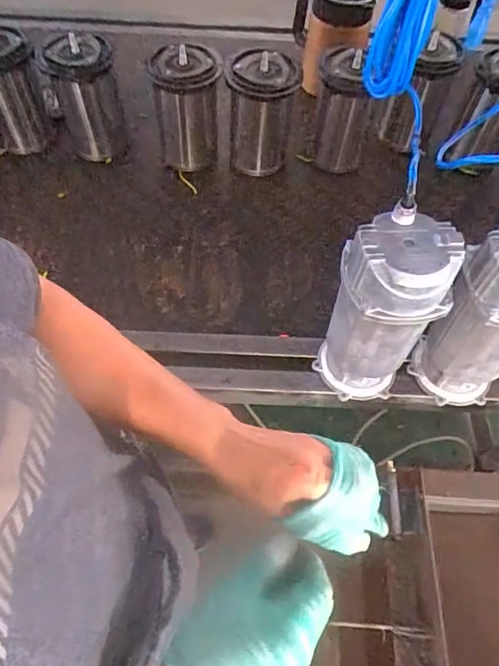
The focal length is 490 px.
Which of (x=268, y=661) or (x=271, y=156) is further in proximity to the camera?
(x=271, y=156)

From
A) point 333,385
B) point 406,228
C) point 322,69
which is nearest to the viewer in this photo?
point 406,228

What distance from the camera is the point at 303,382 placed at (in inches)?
31.44

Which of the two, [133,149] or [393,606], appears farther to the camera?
[133,149]

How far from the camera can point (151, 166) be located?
3.528 ft

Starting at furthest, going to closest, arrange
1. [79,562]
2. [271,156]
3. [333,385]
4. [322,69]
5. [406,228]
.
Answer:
[271,156], [322,69], [333,385], [406,228], [79,562]

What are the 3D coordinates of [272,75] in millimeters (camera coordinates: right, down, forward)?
(41, -464, 891)

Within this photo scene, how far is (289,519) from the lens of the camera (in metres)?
0.432

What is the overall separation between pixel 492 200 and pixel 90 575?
1116 millimetres

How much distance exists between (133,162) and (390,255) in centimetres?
71.8

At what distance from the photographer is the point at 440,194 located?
3.821 ft

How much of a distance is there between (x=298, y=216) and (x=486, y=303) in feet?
1.636

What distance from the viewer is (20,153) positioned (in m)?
1.076

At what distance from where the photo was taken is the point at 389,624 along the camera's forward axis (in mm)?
631

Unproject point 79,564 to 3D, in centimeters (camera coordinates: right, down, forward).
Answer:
(-11.3, 15.4, 32.8)

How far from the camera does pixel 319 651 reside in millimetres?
616

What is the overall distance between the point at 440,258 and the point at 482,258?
7.6 cm

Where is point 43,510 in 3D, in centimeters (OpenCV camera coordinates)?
(-12.3, 10.6, 29.6)

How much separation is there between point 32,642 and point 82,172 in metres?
1.006

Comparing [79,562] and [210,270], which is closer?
[79,562]

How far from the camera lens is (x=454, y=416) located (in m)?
1.599

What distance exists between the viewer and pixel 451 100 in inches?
41.19

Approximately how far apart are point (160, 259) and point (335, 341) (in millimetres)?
415
